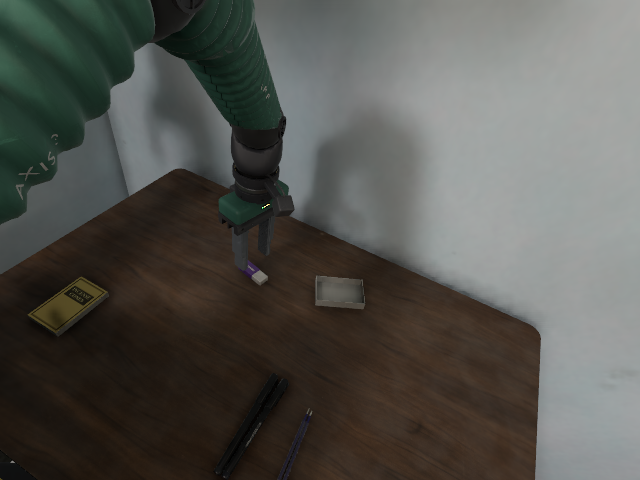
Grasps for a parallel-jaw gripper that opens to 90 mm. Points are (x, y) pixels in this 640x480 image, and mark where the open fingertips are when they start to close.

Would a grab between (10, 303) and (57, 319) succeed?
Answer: No

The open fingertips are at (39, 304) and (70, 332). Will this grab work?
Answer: Yes

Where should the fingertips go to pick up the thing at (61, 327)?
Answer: [[48, 295], [98, 309]]

